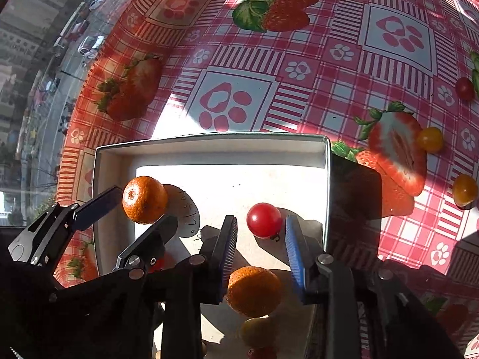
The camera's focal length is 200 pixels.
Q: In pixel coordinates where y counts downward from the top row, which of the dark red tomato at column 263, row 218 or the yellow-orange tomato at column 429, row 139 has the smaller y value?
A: the yellow-orange tomato
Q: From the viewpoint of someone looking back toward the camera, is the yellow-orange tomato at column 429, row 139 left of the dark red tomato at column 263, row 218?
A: yes
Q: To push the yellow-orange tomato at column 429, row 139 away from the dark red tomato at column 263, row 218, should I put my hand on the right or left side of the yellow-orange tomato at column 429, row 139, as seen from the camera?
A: left
